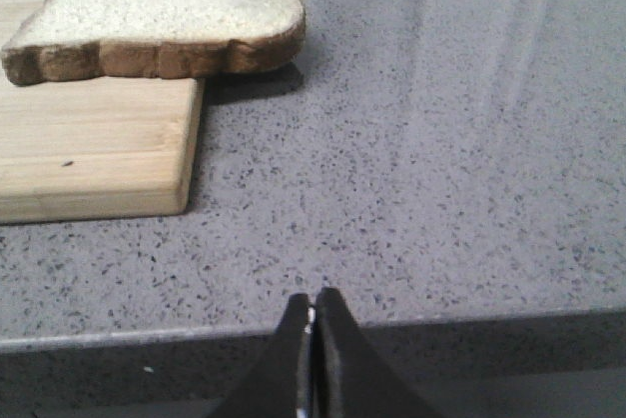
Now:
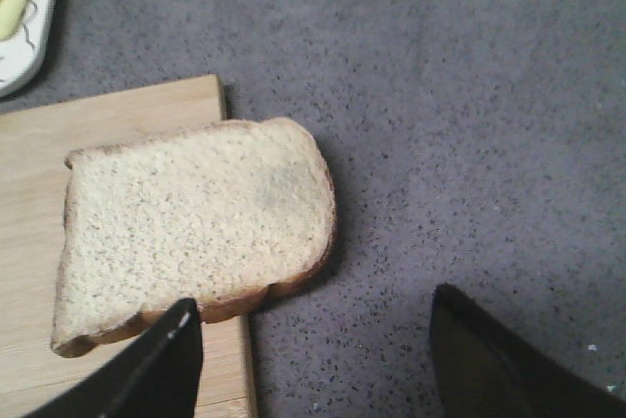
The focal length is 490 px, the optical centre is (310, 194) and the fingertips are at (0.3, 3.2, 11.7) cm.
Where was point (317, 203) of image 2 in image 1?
[286, 10]
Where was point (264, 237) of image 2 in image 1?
[231, 19]
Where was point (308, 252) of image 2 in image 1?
[271, 29]
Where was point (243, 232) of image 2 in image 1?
[213, 15]
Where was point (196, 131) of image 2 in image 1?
out of view
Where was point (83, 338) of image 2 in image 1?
[35, 51]
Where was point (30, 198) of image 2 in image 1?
[17, 11]
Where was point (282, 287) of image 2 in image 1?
[241, 51]
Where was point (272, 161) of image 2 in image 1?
out of view
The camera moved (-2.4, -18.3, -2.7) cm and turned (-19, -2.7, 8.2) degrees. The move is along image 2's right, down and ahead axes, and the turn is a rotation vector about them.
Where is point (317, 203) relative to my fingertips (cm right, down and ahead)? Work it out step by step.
Match in image 1: (286, 10)
Lens distortion: small
With the camera's turn undone = (286, 10) rotated by (19, 2.7, -8.2) degrees = (262, -204)
Disparity in y = -204 - 203 = -407 px
Pixels from centre = -204 - 194 = -398 px
Depth = (focal length × move down - pixels from centre × move ahead) / disparity = (490 × (-18.3) - (-398) × (-2.7)) / (-407) = (-8967 - 1074.6) / (-407) = -10041.6 / (-407) = 24.7 cm
Right of the camera = (x - centre x) × depth / focal length = (317 - 310) × 24.7 / 490 = 0.4 cm
Down from the camera = (y - centre y) × depth / focal length = (203 - 194) × 24.7 / 490 = 0.5 cm
Offset = (right, down, depth) - fingertips = (0.4, 0.5, 24.7) - (0.3, 3.2, 11.7) = (0.1, -2.7, 13.0) cm
Would closing now pinch that exact spot? no
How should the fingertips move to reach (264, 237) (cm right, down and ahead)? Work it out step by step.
Match in image 1: (231, 19)
Lens distortion: small
With the camera's turn undone = (231, 19) rotated by (19, 2.7, -8.2) degrees = (200, -179)
Disparity in y = -179 - 237 = -416 px
Pixels from centre = -179 - 194 = -373 px
Depth = (focal length × move down - pixels from centre × move ahead) / disparity = (490 × (-18.3) - (-373) × (-2.7)) / (-416) = (-8967 - 1007.1) / (-416) = -9974.1 / (-416) = 24.0 cm
Right of the camera = (x - centre x) × depth / focal length = (264 - 310) × 24.0 / 490 = -2.3 cm
Down from the camera = (y - centre y) × depth / focal length = (237 - 194) × 24.0 / 490 = 2.1 cm
Offset = (right, down, depth) - fingertips = (-2.3, 2.1, 24.0) - (0.3, 3.2, 11.7) = (-2.6, -1.1, 12.3) cm
Would closing now pinch that exact spot? no
